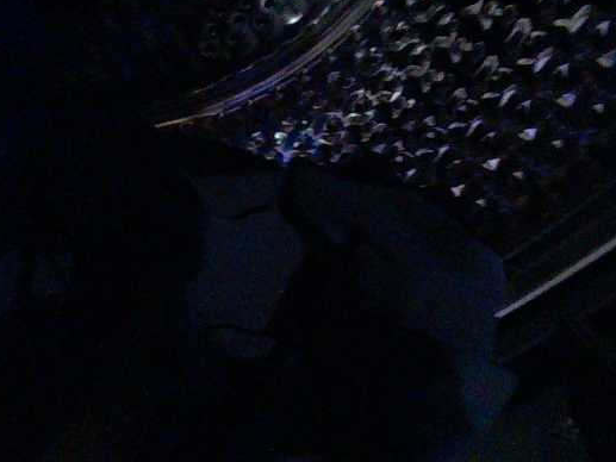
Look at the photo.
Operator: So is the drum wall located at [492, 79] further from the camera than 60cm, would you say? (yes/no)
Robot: no
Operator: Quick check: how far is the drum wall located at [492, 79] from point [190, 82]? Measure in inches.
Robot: about 10.9in
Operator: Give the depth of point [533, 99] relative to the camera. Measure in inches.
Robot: about 13.0in
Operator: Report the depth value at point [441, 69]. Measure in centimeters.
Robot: about 38.2cm
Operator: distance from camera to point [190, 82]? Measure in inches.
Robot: about 18.2in
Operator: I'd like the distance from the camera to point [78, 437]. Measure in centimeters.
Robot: about 6.8cm
